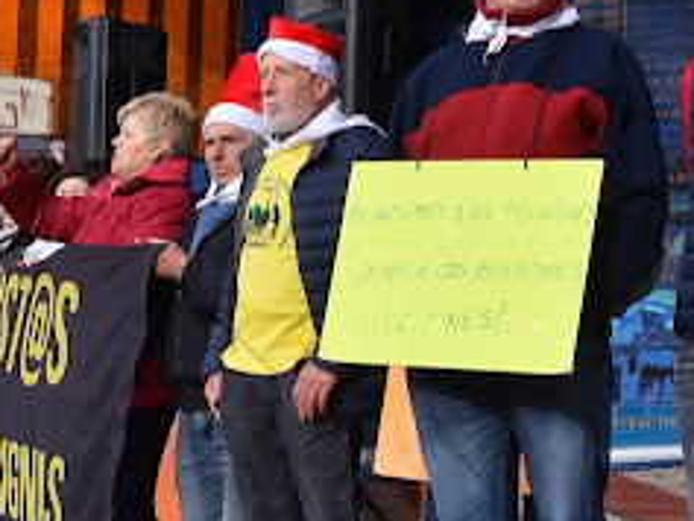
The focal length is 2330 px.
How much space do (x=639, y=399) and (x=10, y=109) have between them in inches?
285

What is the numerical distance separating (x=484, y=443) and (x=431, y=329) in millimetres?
274

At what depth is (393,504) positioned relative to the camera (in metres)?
14.8

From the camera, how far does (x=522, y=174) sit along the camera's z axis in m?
4.51

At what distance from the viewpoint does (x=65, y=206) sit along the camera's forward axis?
22.8 feet

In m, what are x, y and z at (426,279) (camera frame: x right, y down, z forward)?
(0.15, 0.04, 4.58)

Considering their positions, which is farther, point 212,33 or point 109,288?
point 212,33

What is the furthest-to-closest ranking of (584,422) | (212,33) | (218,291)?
(212,33) → (218,291) → (584,422)

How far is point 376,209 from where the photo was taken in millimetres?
4693

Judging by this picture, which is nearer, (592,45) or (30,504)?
(592,45)

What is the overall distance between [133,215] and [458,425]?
2059mm

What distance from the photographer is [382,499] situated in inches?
583

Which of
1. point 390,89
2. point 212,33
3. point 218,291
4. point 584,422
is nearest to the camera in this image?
point 584,422

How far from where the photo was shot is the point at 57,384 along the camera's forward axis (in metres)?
6.33

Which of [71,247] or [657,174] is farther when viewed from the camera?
[71,247]

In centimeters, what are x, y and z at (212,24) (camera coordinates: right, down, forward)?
(-103, -181, 1787)

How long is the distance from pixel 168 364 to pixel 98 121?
13.4 feet

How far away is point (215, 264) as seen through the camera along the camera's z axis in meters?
5.82

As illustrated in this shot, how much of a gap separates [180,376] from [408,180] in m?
1.52

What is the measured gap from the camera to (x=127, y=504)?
6.26 meters

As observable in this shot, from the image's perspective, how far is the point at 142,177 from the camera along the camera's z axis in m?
6.53

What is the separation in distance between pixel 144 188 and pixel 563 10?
6.65 feet

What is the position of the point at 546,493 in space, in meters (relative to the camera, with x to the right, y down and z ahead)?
(0.38, 0.45, 4.59)
